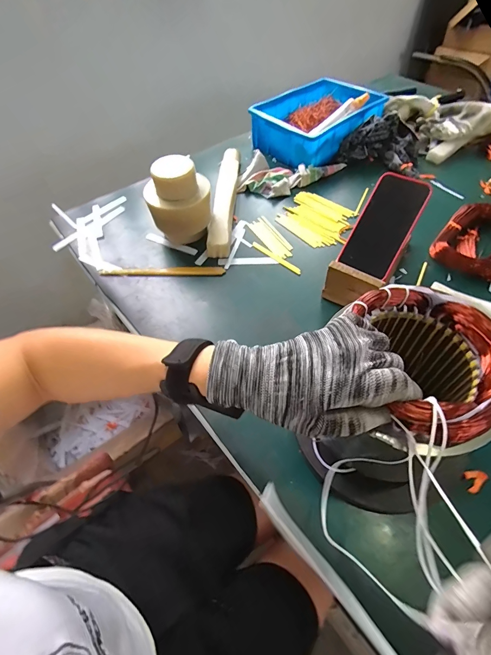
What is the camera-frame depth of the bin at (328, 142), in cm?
79.8
